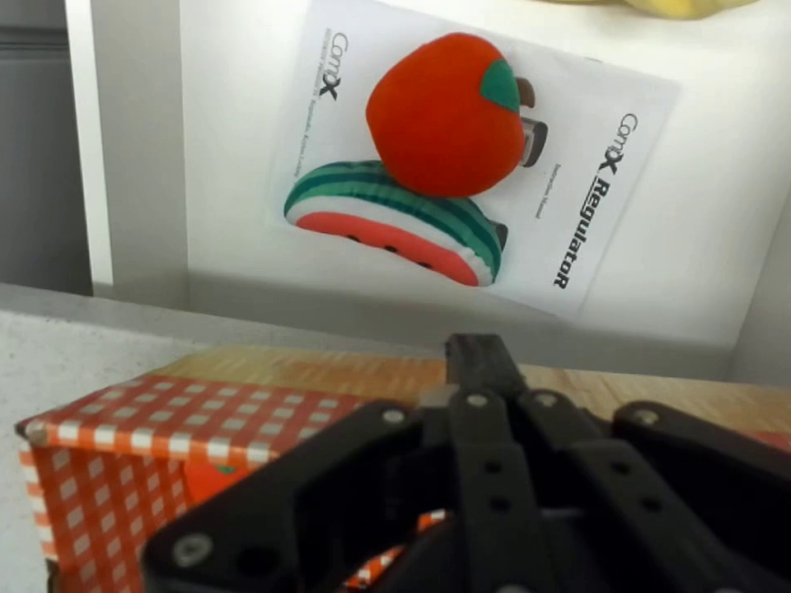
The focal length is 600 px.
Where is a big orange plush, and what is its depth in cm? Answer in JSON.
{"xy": [445, 97], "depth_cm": 28.3}
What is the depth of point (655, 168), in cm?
35.7
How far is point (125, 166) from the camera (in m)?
0.341
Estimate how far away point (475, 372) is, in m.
0.142
